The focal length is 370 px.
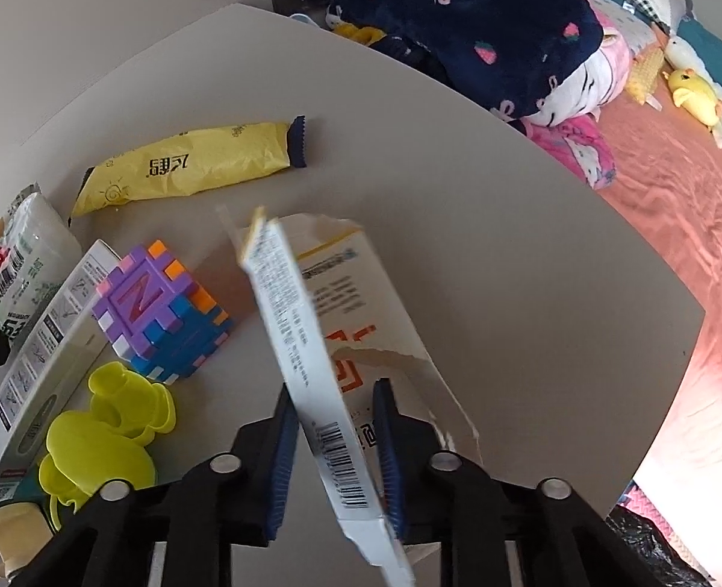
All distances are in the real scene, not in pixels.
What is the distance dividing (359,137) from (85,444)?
0.657 feet

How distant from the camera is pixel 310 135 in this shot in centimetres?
19.6

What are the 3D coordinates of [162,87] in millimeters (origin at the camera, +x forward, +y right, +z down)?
(229, -154, -166)

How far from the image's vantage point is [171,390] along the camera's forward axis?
0.141 meters

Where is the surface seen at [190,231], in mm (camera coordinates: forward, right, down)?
(172, -86, -32)

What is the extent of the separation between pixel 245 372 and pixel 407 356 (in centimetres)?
6.7

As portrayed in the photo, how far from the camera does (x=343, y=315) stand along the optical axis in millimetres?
129

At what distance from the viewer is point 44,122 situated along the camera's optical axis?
23.0 centimetres

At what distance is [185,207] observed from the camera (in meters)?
0.177

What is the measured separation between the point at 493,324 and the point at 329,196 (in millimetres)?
98

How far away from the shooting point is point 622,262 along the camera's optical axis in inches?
6.42

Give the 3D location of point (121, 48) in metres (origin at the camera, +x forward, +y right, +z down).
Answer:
(0.244, -0.228, -0.243)

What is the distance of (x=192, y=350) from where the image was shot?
5.25 inches

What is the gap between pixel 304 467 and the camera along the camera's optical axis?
13.0 cm

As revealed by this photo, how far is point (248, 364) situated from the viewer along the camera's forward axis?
14.6 centimetres

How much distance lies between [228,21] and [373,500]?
1.280ft

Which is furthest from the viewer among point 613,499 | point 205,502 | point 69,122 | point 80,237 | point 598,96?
point 598,96

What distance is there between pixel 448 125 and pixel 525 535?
0.669 feet

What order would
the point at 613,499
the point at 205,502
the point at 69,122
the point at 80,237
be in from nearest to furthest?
the point at 205,502
the point at 613,499
the point at 80,237
the point at 69,122

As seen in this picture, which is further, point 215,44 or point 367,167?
point 215,44

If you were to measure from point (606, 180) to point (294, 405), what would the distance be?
557mm

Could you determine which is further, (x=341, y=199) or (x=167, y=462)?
(x=341, y=199)
